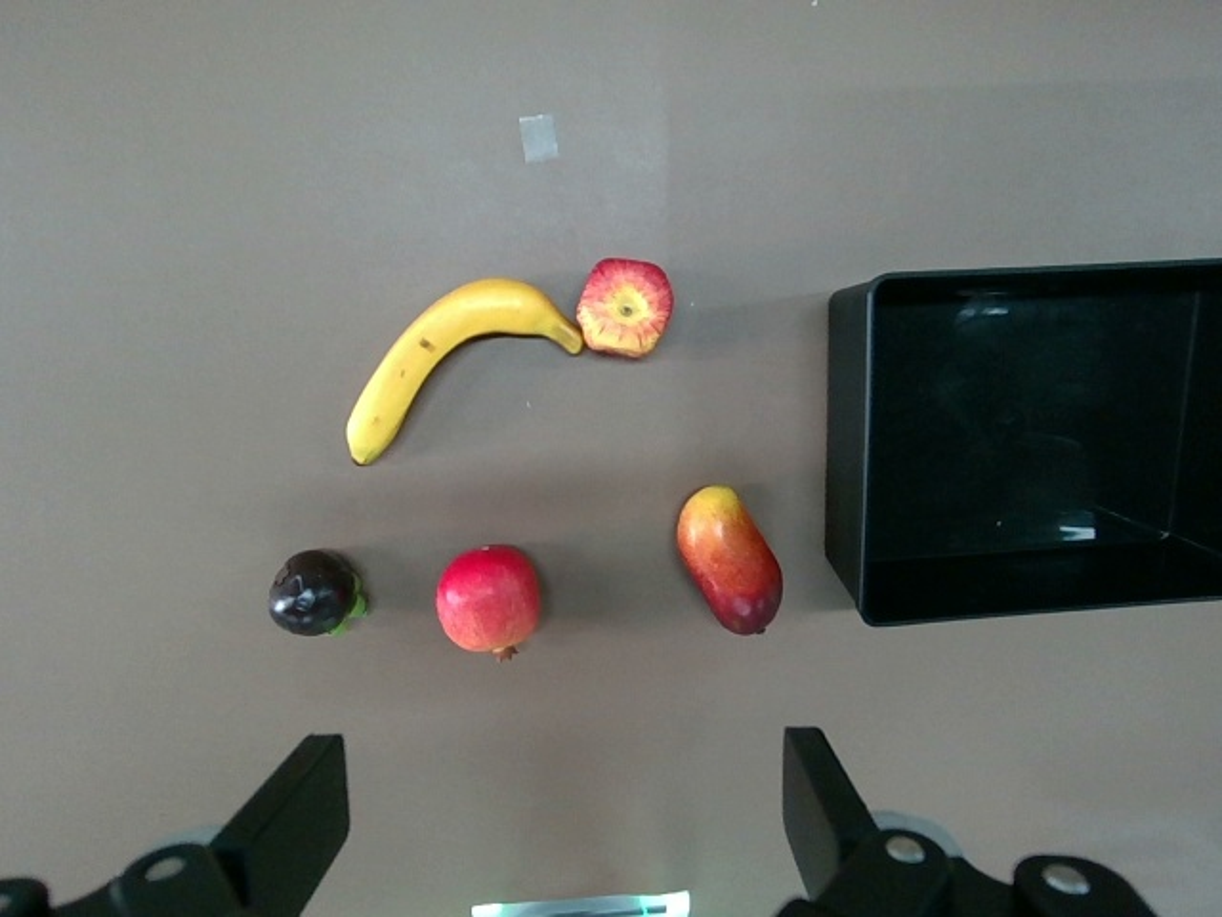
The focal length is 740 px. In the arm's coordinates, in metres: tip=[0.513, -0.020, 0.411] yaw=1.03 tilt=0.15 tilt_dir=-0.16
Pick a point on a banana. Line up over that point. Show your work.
Banana: pixel (424, 346)
Spot straight below the gripper: (573, 427)
Offset right in the picture ≈ -0.100 m
Offset up in the picture ≈ 0.066 m
Picture right, in the arm's axes = (cos(yaw), sin(yaw)) = (cos(1.03), sin(1.03)) = (0.515, 0.857)
Picture up, in the arm's axes = (-sin(yaw), cos(yaw)) = (-0.857, 0.515)
Move = offset right · picture right + offset up · picture up = -0.100 · (0.515, 0.857) + 0.066 · (-0.857, 0.515) = (-0.108, -0.052) m
Target = tip + move = (0.513, -0.020) + (-0.108, -0.052) = (0.405, -0.072) m
Length of the move = √((-0.108)² + (-0.052)²) = 0.120 m
Lined up before the move (within 0.02 m)? 0.120 ≥ 0.02, so no
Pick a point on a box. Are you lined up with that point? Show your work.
Box: pixel (850, 440)
Spot straight below the gripper: (573, 427)
Offset right in the picture ≈ 0.192 m
Offset up in the picture ≈ -0.003 m
Picture right, in the arm's axes = (cos(yaw), sin(yaw)) = (cos(1.03), sin(1.03)) = (0.515, 0.857)
Picture up, in the arm's axes = (-sin(yaw), cos(yaw)) = (-0.857, 0.515)
Move = offset right · picture right + offset up · picture up = 0.192 · (0.515, 0.857) + (-0.003) · (-0.857, 0.515) = (0.101, 0.163) m
Target = tip + move = (0.513, -0.020) + (0.101, 0.163) = (0.614, 0.143) m
Length of the move = √(0.101² + 0.163²) = 0.192 m
Lined up (within 0.02 m)? 0.192 ≥ 0.02, so no
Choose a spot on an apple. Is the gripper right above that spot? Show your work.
Apple: pixel (625, 308)
Spot straight below the gripper: (573, 427)
Offset right in the picture ≈ 0.037 m
Offset up in the picture ≈ 0.090 m
Picture right, in the arm's axes = (cos(yaw), sin(yaw)) = (cos(1.03), sin(1.03)) = (0.515, 0.857)
Picture up, in the arm's axes = (-sin(yaw), cos(yaw)) = (-0.857, 0.515)
Move = offset right · picture right + offset up · picture up = 0.037 · (0.515, 0.857) + 0.090 · (-0.857, 0.515) = (-0.058, 0.078) m
Target = tip + move = (0.513, -0.020) + (-0.058, 0.078) = (0.455, 0.058) m
Length of the move = √((-0.058)² + 0.078²) = 0.097 m
Lined up (within 0.02 m)? 0.097 ≥ 0.02, so no
